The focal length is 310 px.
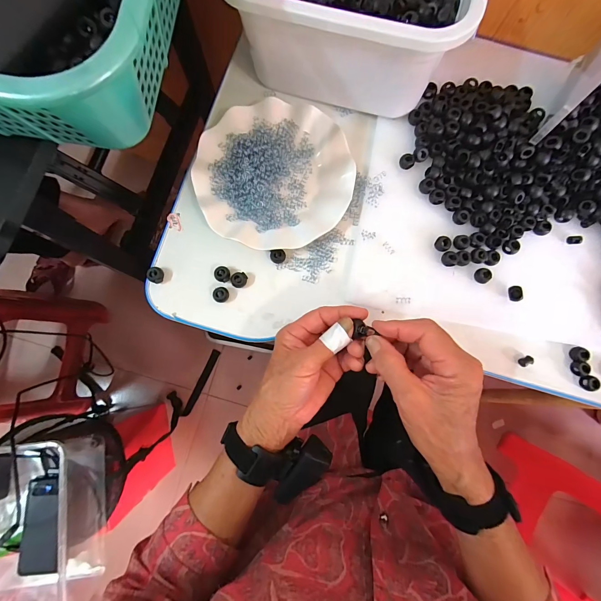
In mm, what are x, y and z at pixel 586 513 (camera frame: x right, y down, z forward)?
(836, 624, 905)

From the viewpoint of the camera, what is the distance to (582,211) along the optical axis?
1.208ft

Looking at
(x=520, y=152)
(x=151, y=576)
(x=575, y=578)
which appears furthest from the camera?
(x=575, y=578)

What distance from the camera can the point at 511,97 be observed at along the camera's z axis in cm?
39.0

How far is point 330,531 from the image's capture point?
0.975 ft

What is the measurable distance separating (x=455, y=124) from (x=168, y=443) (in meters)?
0.994

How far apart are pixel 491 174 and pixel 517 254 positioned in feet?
0.322

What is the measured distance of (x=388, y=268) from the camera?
0.360 m

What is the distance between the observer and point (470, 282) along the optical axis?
1.177 ft

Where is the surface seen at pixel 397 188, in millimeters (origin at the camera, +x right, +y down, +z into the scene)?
(117, -135, 373)

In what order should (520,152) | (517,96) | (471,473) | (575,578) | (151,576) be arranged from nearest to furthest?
(471,473) → (151,576) → (520,152) → (517,96) → (575,578)

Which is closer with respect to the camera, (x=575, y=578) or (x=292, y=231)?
(x=292, y=231)

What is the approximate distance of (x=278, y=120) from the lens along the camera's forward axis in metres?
0.380

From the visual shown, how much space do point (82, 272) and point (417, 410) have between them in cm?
113.6

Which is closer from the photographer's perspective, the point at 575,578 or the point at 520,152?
the point at 520,152

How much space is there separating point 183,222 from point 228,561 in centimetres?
35.7

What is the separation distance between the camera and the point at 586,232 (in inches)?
14.82

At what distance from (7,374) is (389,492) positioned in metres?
1.169

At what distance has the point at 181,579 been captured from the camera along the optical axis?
0.273m

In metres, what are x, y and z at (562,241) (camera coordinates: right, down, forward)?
(0.315, -0.071, 0.372)

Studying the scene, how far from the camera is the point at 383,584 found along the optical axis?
25.1cm

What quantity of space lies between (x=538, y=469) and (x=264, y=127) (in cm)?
101.5

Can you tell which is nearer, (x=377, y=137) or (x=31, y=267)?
(x=377, y=137)
